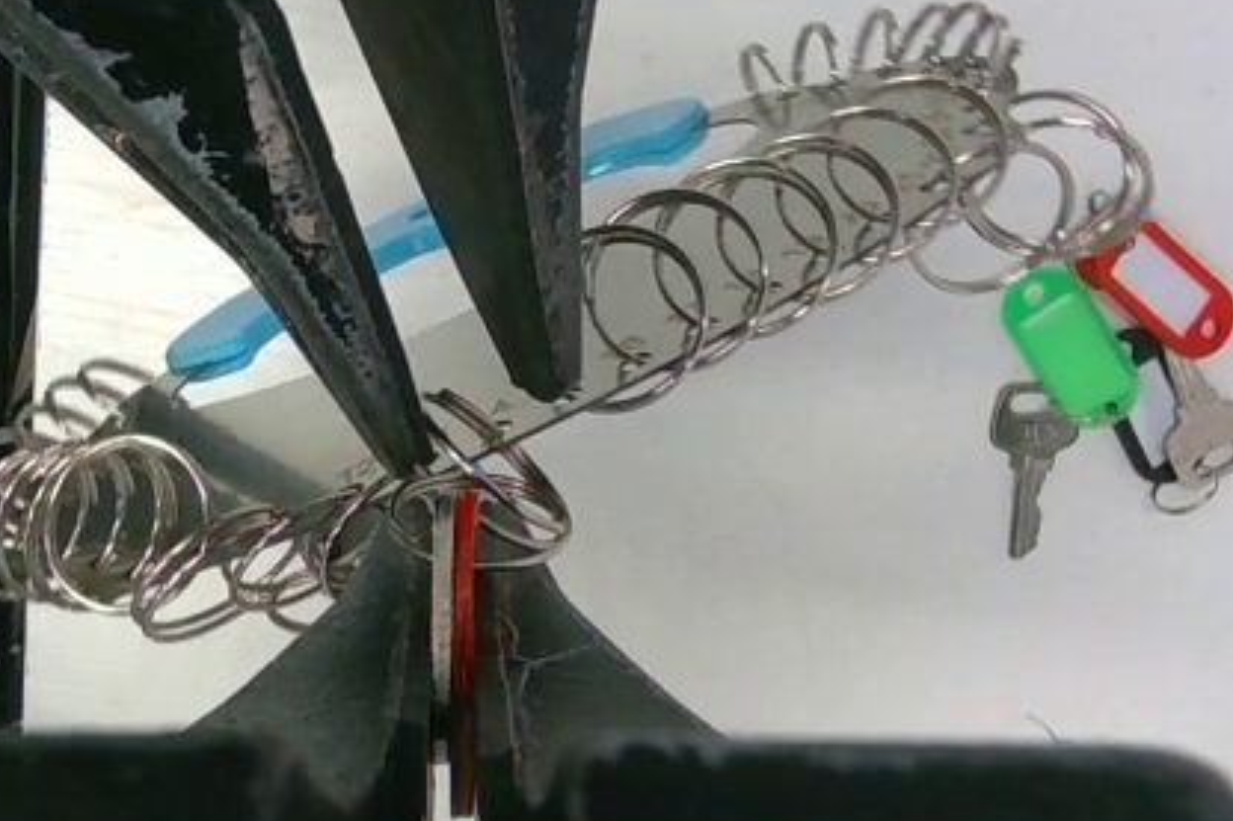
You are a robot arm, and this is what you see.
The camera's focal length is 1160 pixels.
Prompt: After spinning the image half a turn, is the green tag at (1056, 327) on the right-hand side?
Response: no

Prompt: If you kept only the pixel columns with index below width / 2, would the green tag at (1056, 327) still be visible?
Response: no

